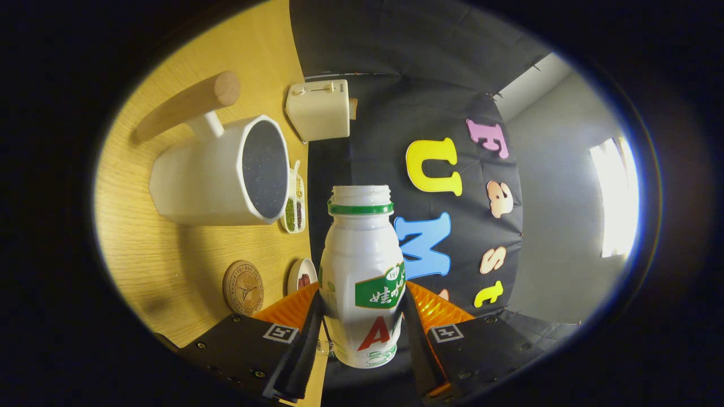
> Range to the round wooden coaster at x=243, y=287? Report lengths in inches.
Approximately 6.9 in
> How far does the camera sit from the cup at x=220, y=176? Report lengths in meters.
Approximately 0.062 m
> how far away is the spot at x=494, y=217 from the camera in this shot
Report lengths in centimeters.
Approximately 82.1 cm
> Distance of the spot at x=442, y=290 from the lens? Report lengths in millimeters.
Approximately 769 mm
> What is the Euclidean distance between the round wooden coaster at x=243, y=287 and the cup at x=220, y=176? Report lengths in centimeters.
Approximately 19.4 cm
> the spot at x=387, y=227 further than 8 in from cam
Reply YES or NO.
NO
